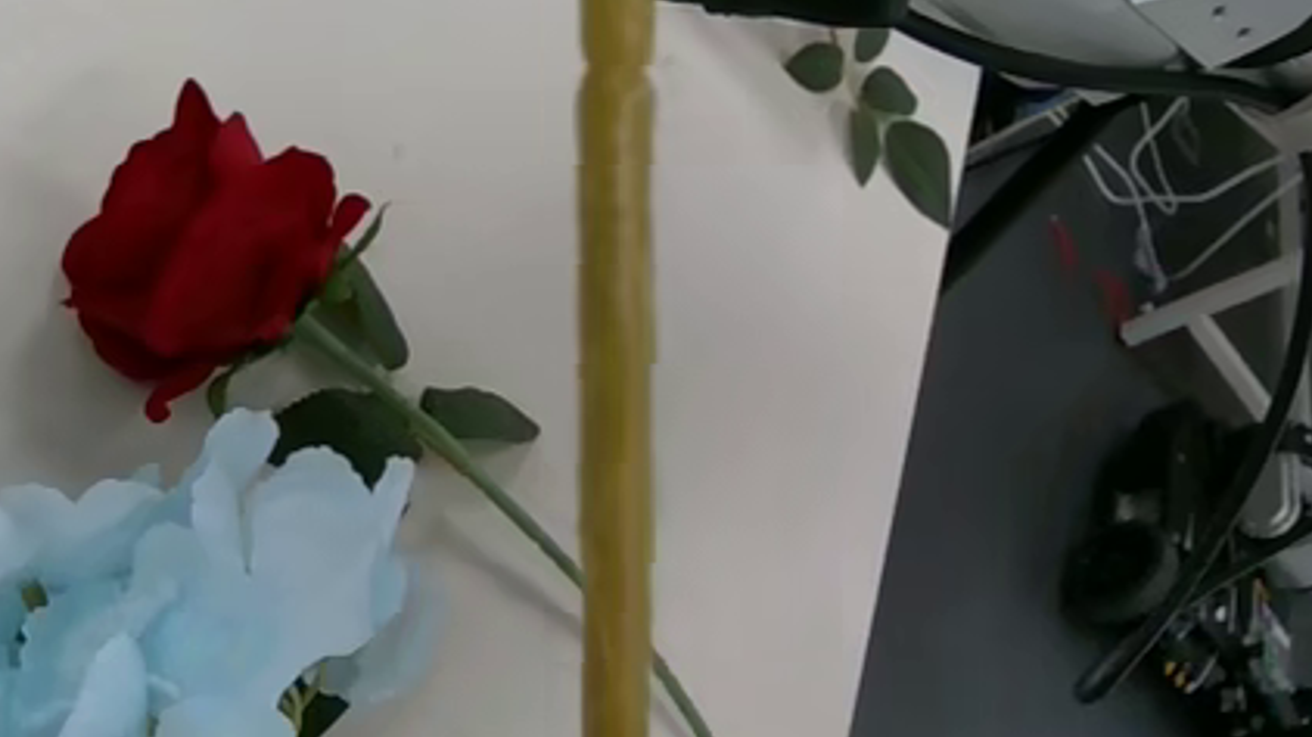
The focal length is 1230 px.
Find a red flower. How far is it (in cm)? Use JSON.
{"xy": [197, 250], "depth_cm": 31.6}
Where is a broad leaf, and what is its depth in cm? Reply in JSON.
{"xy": [471, 415], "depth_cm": 43.2}
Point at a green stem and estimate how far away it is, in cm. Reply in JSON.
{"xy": [312, 324], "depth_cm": 37.6}
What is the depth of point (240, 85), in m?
0.427
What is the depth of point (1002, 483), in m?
2.153
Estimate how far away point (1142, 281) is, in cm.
293.8
